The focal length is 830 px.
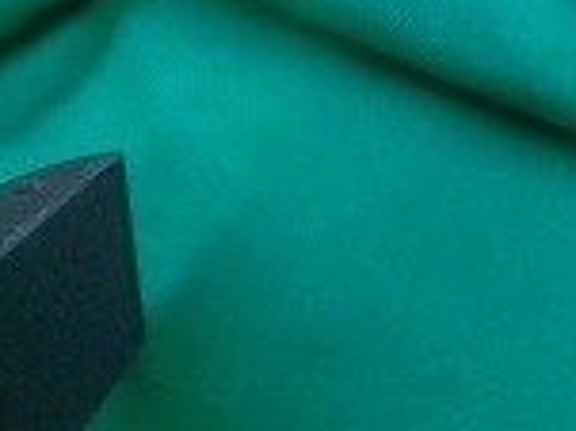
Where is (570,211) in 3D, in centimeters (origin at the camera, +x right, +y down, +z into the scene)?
(3.3, 0.0, 9.3)

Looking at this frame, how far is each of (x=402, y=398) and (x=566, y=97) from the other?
0.040m

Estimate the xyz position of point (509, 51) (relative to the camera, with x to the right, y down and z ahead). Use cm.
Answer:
(2.7, -2.0, 9.7)

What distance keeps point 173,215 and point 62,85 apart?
24 mm

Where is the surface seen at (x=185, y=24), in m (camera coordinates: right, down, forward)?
(-0.013, -0.025, 0.109)

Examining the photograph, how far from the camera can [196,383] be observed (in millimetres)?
93

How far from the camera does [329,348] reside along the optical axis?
9.1 cm

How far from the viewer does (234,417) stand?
0.091 metres

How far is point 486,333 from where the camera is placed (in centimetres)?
8.9

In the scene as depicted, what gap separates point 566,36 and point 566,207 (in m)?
0.022

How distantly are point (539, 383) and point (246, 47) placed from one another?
0.054 m

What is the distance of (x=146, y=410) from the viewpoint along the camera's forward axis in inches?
3.66

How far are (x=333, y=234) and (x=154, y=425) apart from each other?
1.06 inches

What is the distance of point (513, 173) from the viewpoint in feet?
0.314

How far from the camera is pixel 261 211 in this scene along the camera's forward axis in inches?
3.87

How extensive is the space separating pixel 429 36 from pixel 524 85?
1.3 centimetres

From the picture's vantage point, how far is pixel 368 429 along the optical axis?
0.087 meters

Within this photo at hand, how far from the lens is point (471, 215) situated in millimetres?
95
